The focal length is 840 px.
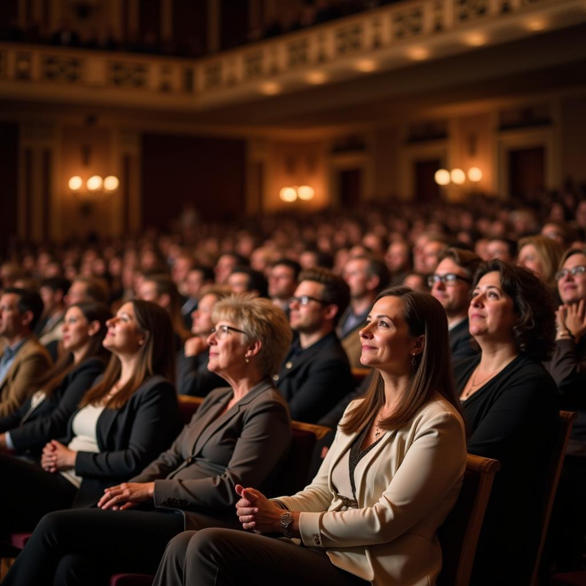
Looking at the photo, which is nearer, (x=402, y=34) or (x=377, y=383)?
(x=377, y=383)

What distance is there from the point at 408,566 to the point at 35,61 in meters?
13.4

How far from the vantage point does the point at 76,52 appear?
46.1 ft

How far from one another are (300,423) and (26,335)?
196cm

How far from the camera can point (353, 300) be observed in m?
4.43

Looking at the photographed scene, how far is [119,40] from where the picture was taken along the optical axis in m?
16.2

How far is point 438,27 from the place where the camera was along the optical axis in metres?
10.8

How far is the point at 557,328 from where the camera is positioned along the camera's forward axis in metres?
2.75

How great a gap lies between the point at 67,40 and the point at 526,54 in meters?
7.65

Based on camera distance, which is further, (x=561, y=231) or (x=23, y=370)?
(x=561, y=231)

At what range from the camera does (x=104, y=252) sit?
11.5 m

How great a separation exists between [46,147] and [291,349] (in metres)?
13.1

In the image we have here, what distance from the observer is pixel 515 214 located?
770 centimetres

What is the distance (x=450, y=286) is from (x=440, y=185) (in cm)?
1242

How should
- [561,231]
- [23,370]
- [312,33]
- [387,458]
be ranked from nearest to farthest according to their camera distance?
[387,458] → [23,370] → [561,231] → [312,33]

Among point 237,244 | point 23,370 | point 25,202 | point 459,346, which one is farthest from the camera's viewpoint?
point 25,202

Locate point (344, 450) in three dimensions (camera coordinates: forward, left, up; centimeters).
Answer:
(216, -13, -41)

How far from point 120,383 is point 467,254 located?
4.73 ft

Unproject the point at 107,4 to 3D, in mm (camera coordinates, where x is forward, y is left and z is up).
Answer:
(16250, 3588, 5596)

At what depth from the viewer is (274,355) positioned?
2.72 metres

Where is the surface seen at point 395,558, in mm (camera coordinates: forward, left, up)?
(1956, -240, -619)

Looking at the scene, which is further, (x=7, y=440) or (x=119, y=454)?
(x=7, y=440)

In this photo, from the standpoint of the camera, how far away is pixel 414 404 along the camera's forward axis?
203cm
